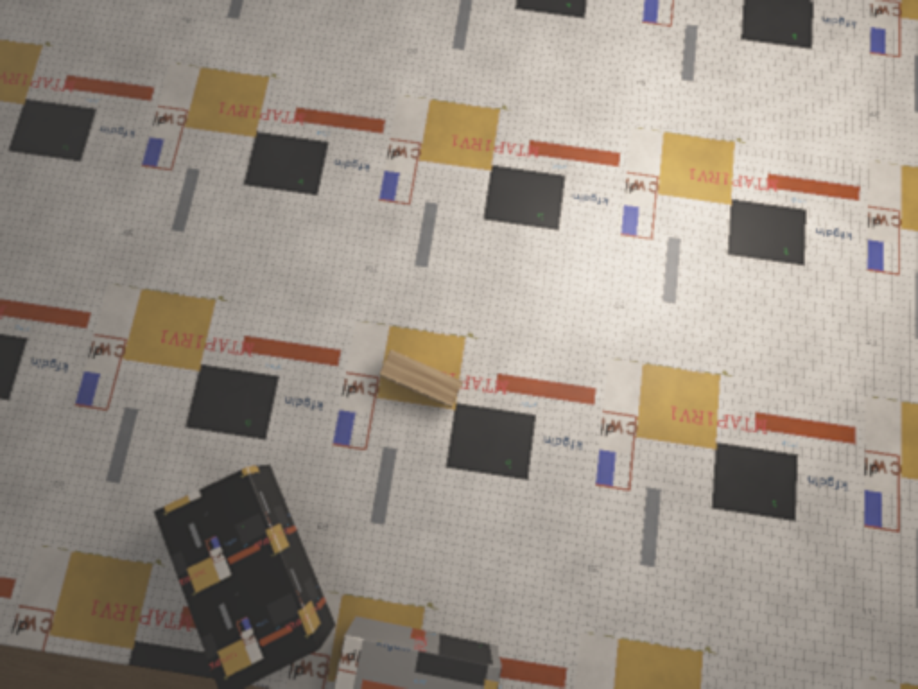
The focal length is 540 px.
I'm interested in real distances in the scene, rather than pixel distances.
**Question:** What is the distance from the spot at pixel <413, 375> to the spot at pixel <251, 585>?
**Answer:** Roughly 0.230 m

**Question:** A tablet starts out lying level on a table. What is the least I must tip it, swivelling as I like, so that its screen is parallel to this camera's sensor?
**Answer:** Roughly 10°

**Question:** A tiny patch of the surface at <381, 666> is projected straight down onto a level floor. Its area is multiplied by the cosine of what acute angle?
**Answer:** Roughly 0°

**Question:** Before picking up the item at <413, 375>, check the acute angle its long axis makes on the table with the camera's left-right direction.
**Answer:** Roughly 24°

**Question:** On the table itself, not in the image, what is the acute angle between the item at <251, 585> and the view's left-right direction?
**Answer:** Roughly 64°

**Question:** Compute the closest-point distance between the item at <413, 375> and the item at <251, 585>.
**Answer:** Roughly 0.141 m

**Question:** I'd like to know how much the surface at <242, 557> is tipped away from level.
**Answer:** Roughly 0°

